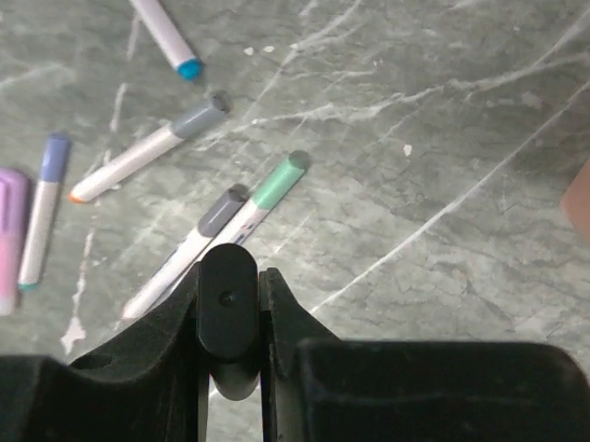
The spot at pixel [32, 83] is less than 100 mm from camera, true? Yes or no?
No.
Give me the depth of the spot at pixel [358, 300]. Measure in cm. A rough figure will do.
26 cm.
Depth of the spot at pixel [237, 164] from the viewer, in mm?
257 mm.
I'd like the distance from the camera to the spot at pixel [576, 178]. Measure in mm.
208 mm.
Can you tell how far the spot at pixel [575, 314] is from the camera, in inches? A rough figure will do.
9 in.
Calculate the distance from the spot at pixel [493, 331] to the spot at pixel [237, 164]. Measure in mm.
157 mm.
